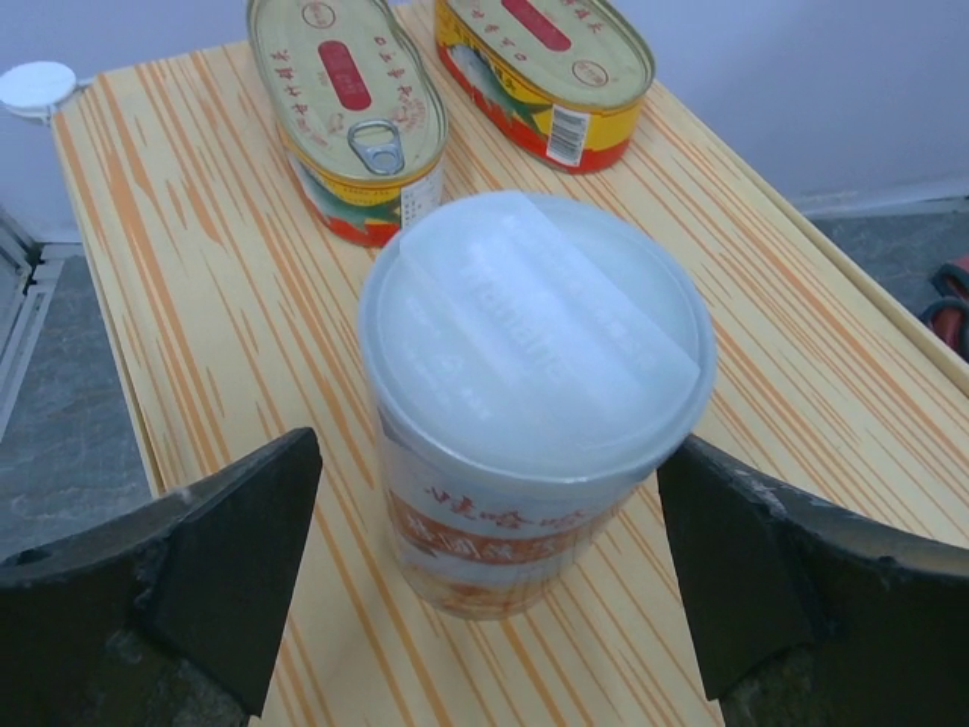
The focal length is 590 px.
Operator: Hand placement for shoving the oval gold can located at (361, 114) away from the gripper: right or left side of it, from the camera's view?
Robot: Right.
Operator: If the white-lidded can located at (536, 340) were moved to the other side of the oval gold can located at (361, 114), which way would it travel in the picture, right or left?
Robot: Left.
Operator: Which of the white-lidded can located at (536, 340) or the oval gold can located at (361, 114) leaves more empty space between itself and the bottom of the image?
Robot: The oval gold can.
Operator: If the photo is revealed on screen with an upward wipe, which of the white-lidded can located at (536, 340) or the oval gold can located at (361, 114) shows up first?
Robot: The white-lidded can.
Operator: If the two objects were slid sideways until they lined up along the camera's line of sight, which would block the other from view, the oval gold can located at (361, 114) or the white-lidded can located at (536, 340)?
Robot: The white-lidded can.
